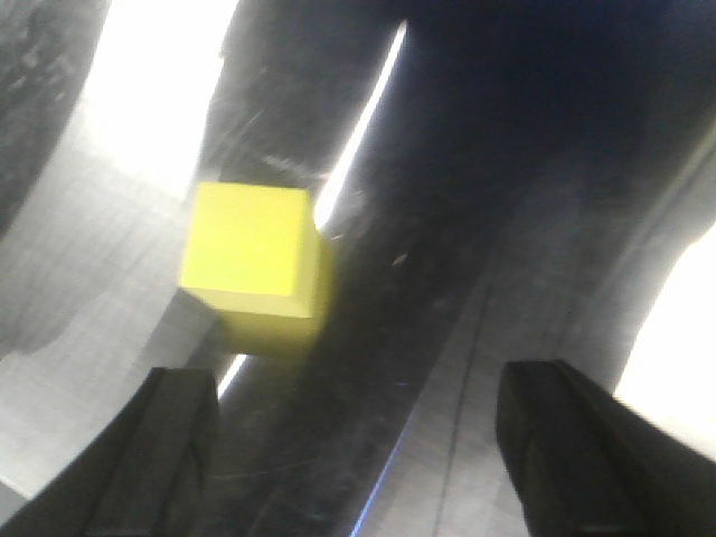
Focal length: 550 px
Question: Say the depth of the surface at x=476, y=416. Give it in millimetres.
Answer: About 303 millimetres

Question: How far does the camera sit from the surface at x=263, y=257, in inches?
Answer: About 10.7 inches

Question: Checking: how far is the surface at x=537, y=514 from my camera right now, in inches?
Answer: About 3.6 inches

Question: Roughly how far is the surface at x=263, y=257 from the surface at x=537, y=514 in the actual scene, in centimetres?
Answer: About 20.0 centimetres

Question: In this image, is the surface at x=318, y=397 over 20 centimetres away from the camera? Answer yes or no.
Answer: Yes

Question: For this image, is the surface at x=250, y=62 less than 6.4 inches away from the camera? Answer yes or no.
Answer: No

